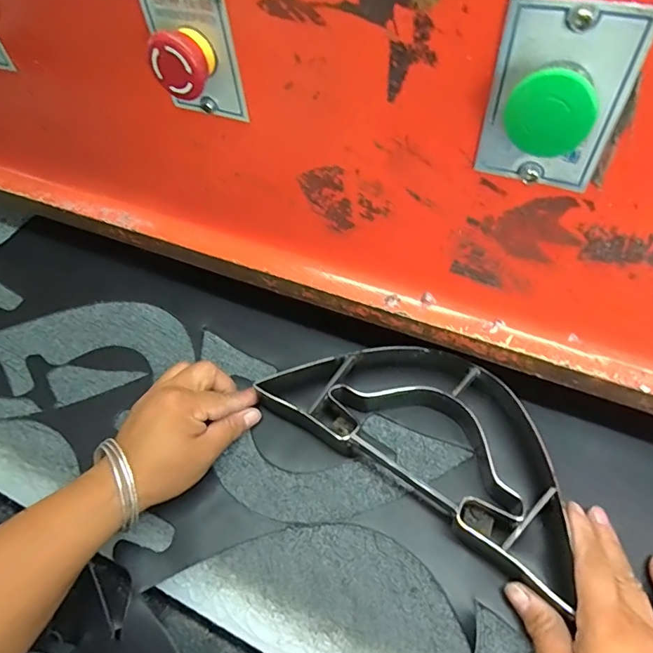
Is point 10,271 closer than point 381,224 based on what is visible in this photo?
No

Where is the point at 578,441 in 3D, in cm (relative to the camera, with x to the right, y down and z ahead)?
(20.1, 9.2, 38.6)

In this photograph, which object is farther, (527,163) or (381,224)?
(381,224)

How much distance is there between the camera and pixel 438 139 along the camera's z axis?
0.902ft

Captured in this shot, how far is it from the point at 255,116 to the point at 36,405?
0.312 metres

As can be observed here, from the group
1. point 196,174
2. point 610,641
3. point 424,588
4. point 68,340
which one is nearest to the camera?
point 610,641

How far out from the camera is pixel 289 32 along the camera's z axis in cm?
26.7

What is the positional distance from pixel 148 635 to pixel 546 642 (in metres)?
0.257

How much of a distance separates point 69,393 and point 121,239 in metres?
0.152

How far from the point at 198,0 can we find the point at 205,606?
1.248 feet

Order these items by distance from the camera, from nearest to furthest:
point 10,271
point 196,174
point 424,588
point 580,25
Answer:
point 580,25 → point 424,588 → point 196,174 → point 10,271

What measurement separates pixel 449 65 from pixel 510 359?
0.688ft

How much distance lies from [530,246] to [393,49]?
14.3 centimetres

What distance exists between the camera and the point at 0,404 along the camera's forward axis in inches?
16.82

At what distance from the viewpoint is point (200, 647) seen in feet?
1.139

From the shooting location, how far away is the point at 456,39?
23.4 cm

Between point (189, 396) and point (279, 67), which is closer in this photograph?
point (279, 67)

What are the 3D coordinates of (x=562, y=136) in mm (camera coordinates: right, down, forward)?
(106, -86, 218)

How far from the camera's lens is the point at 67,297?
0.493 metres

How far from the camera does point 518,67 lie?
229mm

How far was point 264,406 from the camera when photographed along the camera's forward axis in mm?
413

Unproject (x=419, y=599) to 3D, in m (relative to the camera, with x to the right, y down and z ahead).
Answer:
(0.063, 0.184, 0.327)

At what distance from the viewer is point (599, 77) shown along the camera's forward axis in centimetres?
21.7
